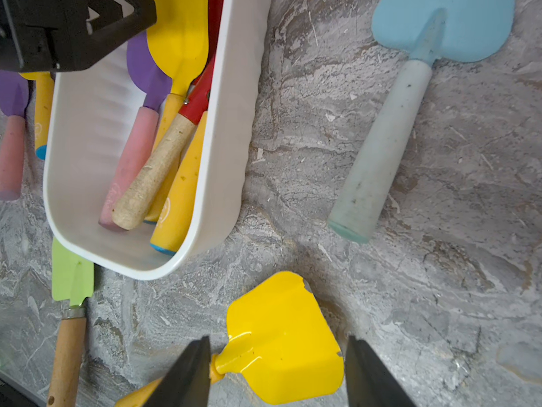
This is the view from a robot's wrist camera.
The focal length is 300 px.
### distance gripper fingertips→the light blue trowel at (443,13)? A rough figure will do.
0.19 meters

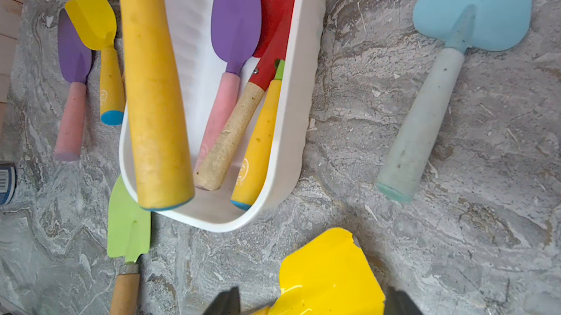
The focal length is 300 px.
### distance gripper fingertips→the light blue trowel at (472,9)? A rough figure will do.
0.21 meters

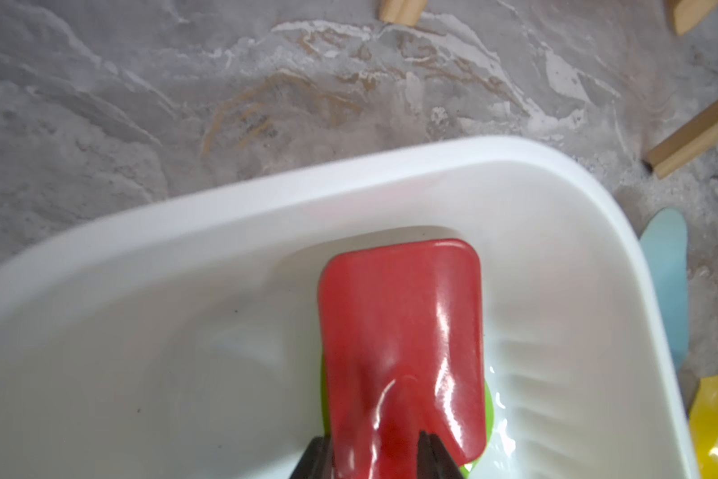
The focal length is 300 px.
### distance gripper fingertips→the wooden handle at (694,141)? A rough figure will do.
0.22 meters

